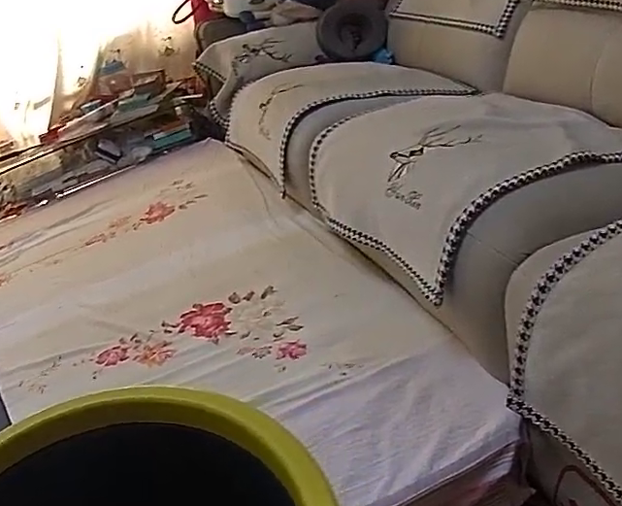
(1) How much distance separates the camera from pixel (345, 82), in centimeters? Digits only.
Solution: 163.9
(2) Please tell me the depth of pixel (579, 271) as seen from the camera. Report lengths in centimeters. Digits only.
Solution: 68.4
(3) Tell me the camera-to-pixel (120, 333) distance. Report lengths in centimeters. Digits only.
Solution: 127.1
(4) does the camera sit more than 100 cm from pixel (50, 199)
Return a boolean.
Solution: True
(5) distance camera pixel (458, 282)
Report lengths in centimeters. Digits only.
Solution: 88.2
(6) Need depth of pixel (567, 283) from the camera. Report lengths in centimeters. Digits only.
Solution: 68.7
